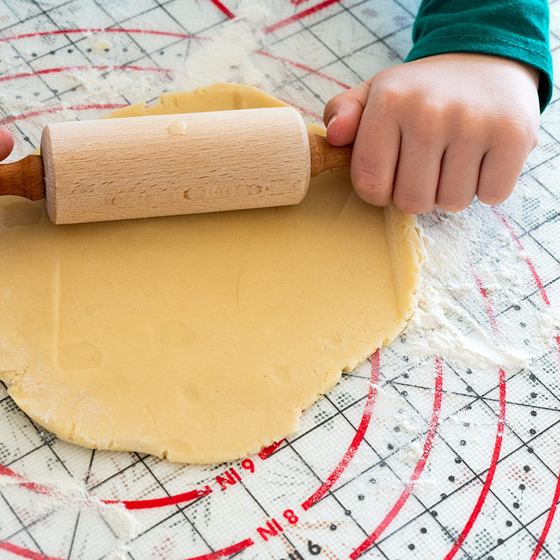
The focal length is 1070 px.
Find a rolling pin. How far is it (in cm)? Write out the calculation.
Location: (172, 163)
Endpoints: (0, 179), (351, 148)
Span in the image = √((351 - 0)² + (179 - 148)²) = 352 px
Physical span ≈ 12.2 cm
Distance from the camera = focal length × physical span / span in the image = 1070 × 12.2 / 352 = 37.1 cm
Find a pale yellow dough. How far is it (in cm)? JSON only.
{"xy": [190, 310], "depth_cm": 37.4}
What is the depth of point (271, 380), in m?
0.364
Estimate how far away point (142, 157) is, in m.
0.364
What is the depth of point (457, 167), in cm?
38.1
